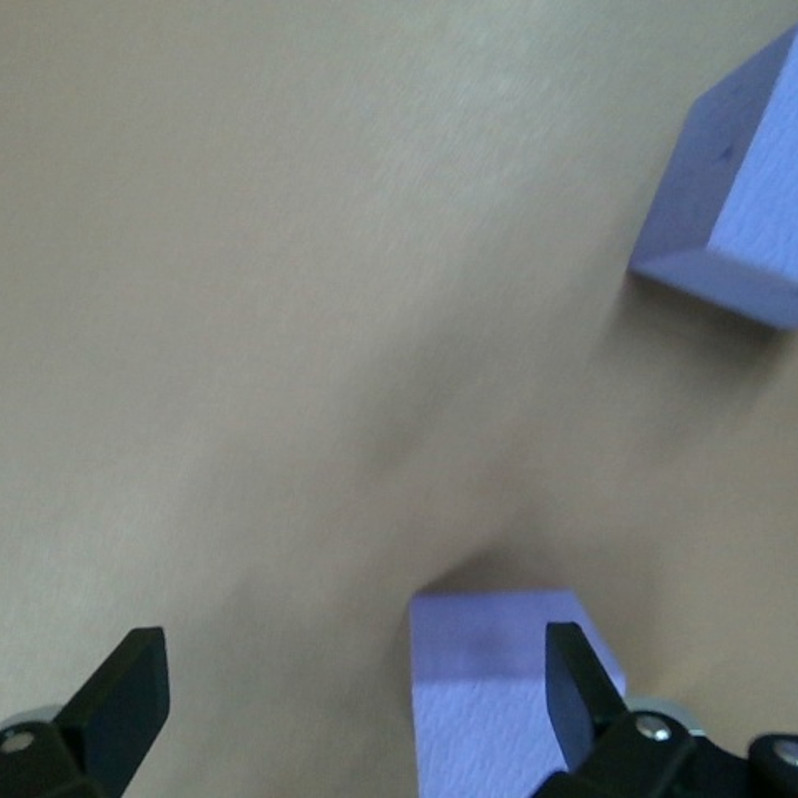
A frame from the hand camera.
Give the sideways, vertical and forward/back distances from the fingertips to the purple block at (788,215).
Answer: right: 111 millimeters, then up: 107 millimeters, then forward: 11 millimeters
